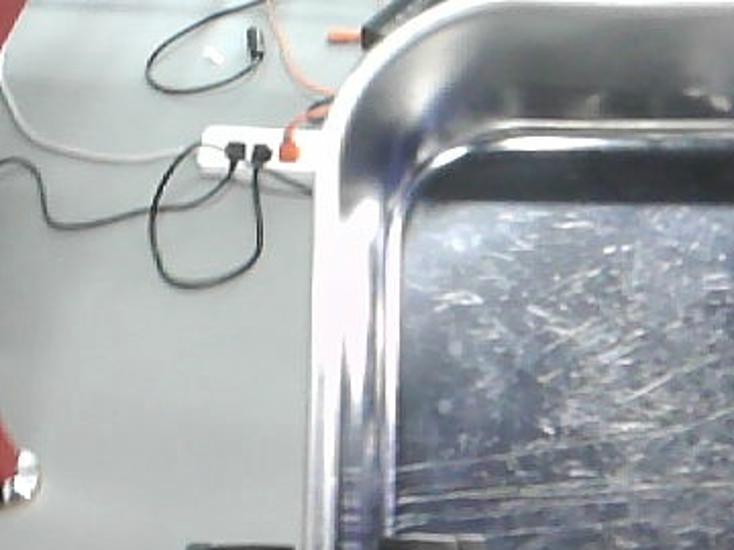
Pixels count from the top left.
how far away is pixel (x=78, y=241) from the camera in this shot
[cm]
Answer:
Around 147.2 centimetres.
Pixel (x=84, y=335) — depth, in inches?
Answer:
Around 53.6 inches.
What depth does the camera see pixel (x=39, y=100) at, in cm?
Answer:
Around 167.3 centimetres.
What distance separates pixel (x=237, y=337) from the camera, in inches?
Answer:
Around 53.5 inches.
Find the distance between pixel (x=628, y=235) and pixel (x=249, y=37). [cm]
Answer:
Around 158.4 centimetres.
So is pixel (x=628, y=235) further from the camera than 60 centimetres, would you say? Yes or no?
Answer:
No.
